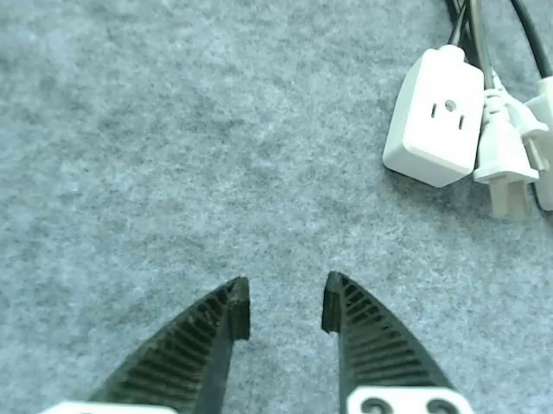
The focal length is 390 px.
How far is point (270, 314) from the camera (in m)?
0.140
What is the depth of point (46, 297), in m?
0.127
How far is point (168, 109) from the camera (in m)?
0.143
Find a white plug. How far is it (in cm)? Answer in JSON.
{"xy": [430, 147], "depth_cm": 14.2}
